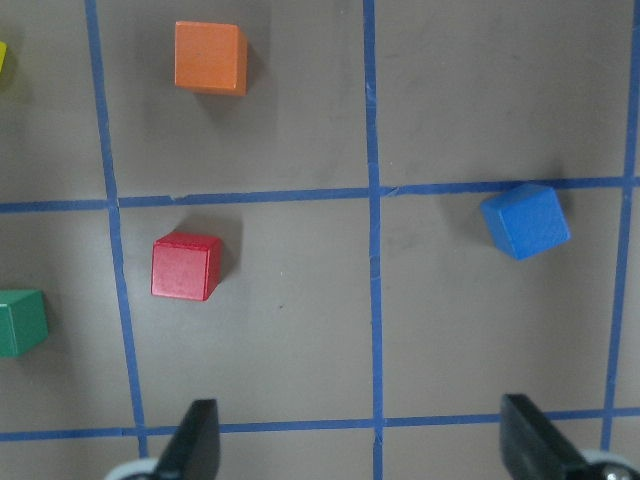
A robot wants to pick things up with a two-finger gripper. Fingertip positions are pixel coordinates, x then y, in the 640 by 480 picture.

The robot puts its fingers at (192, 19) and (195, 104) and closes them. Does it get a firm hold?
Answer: Yes

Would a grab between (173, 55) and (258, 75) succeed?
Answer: Yes

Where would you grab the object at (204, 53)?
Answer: [[173, 59], [257, 66]]

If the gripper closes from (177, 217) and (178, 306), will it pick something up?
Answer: Yes

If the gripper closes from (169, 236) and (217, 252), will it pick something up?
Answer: No

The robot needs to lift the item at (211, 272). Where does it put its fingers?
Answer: [[151, 259], [228, 266]]

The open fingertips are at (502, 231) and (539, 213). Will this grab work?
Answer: No

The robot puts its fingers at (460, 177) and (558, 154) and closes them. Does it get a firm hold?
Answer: No

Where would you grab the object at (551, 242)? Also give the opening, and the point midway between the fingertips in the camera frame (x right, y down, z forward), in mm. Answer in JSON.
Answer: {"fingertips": [[480, 244], [561, 199]], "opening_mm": 80, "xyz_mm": [176, -16, 413]}

